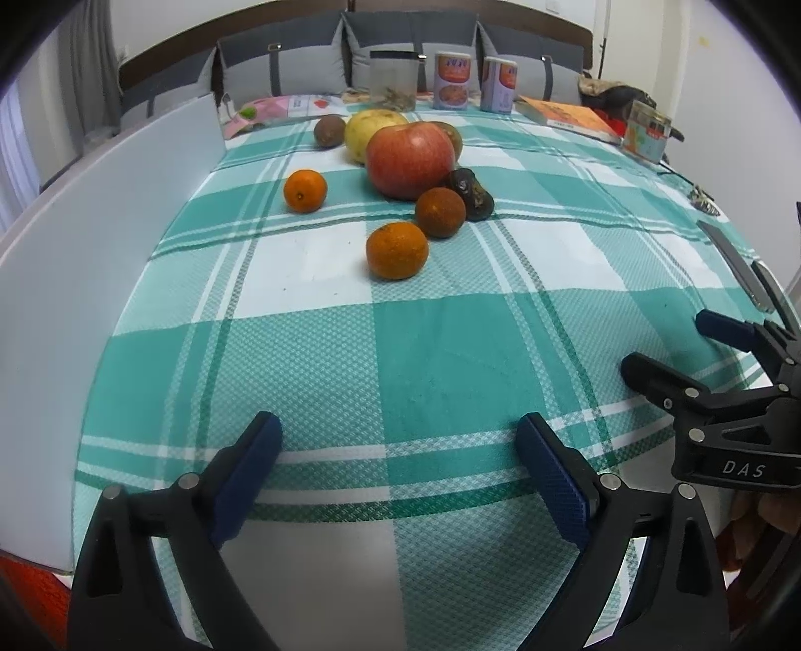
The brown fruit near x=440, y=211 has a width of 3.1 cm.
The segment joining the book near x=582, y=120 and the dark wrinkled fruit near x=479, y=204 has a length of 54.9 cm.
